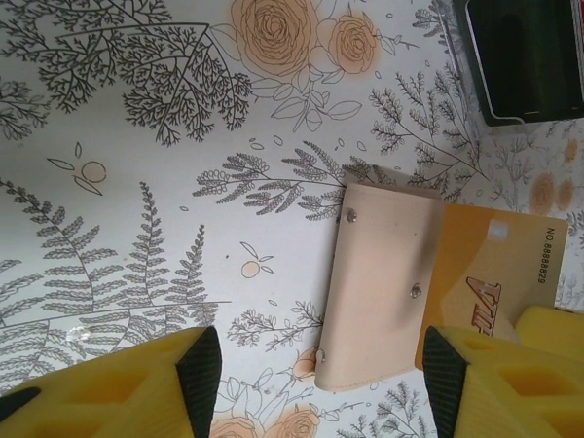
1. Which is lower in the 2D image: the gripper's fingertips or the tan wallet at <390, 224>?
the gripper's fingertips
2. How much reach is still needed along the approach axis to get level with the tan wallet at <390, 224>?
9.5 cm
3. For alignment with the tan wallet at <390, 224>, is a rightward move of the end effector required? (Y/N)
Y
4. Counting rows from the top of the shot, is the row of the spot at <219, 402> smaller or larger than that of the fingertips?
larger
